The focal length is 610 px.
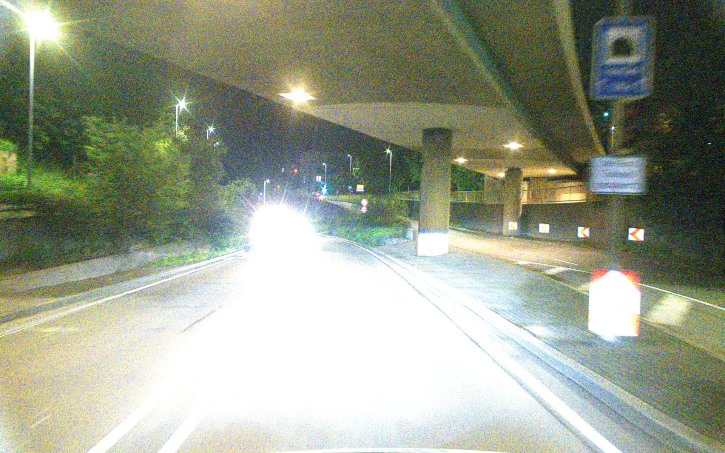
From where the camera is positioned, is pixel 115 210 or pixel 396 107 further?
pixel 396 107

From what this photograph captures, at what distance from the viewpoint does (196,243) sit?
2584cm

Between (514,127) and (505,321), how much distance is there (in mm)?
16776

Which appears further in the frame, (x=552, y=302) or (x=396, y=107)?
(x=396, y=107)

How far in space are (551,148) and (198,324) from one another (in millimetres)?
26896

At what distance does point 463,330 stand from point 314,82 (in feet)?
35.7

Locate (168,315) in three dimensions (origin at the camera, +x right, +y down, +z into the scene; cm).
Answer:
(-334, 148, 1019)

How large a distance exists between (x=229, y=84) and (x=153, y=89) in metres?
30.4

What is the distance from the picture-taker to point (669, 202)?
73.4ft

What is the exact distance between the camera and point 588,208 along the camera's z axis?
36.0m

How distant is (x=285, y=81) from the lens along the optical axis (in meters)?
18.1

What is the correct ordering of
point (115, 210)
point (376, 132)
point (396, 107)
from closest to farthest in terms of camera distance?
point (115, 210)
point (396, 107)
point (376, 132)

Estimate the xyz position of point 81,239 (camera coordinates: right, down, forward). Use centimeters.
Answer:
(-873, 47, 1854)

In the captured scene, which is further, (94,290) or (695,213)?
(695,213)

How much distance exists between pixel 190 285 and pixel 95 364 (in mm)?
8740

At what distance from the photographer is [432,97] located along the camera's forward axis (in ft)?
63.6

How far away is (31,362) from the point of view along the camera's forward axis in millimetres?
6788

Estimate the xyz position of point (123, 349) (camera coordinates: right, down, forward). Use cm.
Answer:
(-303, 149, 755)

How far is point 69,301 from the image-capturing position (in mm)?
11414

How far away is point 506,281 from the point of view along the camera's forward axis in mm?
15189

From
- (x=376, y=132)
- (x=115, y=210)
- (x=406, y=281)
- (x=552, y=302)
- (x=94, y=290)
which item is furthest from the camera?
(x=376, y=132)

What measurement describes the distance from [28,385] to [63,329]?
128 inches

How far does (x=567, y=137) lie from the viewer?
33909 millimetres
